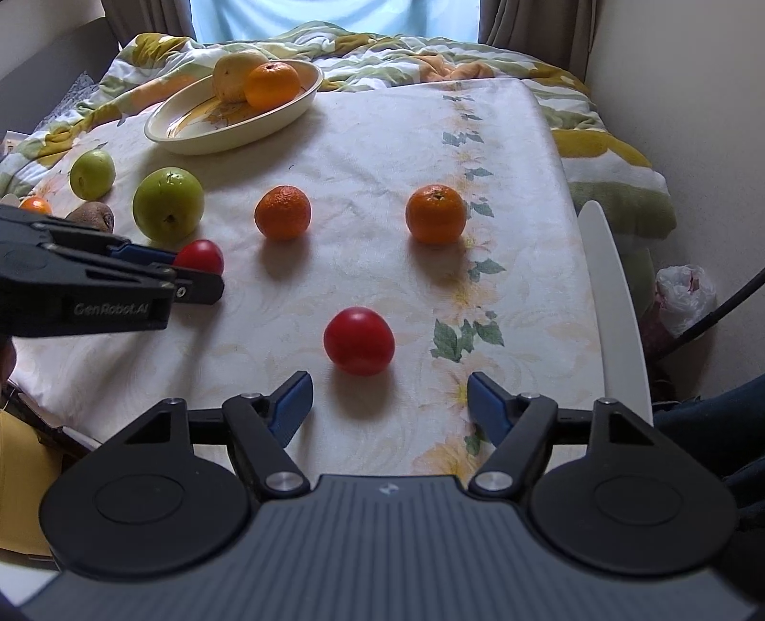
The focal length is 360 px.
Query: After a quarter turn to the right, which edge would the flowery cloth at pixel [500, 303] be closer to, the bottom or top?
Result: bottom
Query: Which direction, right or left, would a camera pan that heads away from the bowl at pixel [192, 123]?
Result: right
